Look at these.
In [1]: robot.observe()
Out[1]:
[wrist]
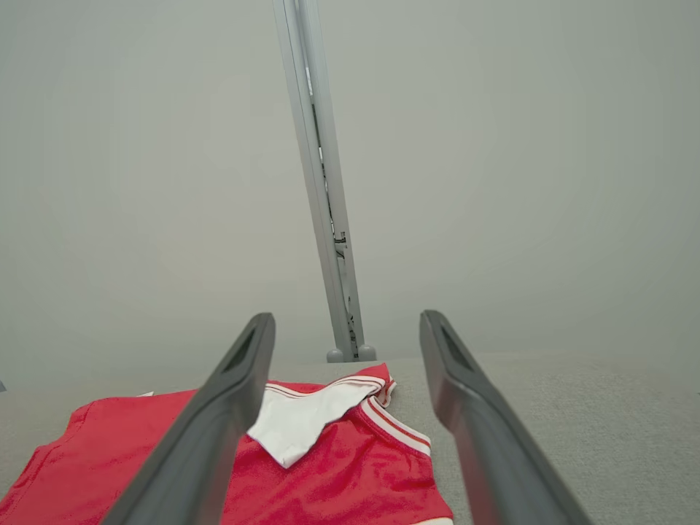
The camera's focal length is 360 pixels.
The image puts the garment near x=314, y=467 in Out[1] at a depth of 30.1 cm.
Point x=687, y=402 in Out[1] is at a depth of 35.3 cm.
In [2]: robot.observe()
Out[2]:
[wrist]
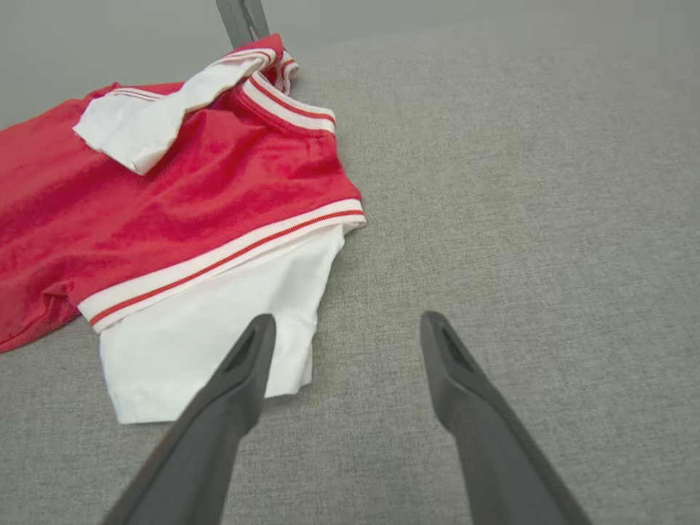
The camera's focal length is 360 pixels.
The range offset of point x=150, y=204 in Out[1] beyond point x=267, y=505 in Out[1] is 46.1 cm.
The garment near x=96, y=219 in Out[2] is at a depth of 21.8 cm.
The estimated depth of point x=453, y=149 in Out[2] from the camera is 22.7 cm.
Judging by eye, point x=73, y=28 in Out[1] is 63.5 cm from the camera.
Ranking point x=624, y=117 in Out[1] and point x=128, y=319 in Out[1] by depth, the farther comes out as point x=128, y=319 in Out[1].
